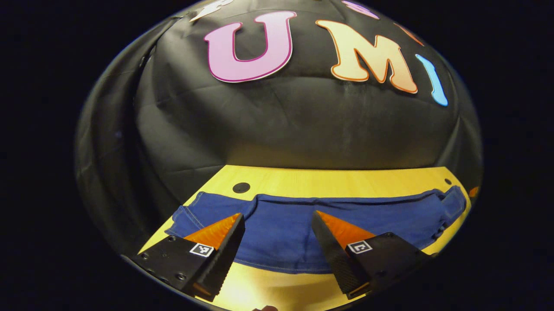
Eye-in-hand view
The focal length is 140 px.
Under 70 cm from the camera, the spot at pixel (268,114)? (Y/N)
Y.

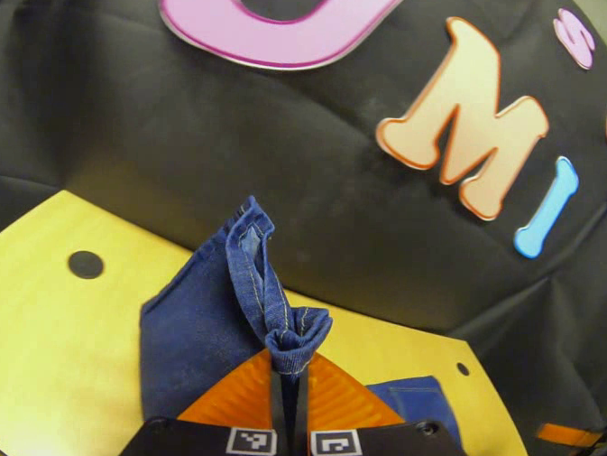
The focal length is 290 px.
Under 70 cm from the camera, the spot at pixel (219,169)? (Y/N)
Y.

